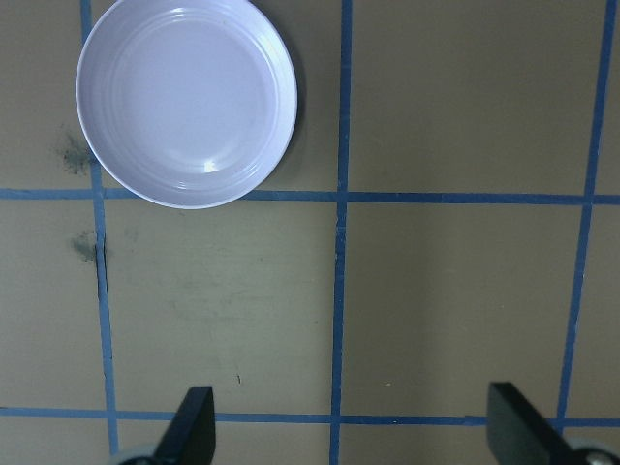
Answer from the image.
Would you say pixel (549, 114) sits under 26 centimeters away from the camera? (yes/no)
no
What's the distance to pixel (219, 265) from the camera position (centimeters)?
44.9 centimeters
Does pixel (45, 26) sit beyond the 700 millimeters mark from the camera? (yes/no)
no
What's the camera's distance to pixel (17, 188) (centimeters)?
43.8 centimeters
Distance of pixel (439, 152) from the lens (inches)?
16.9 inches
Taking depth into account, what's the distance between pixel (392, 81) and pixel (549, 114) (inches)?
6.0 inches
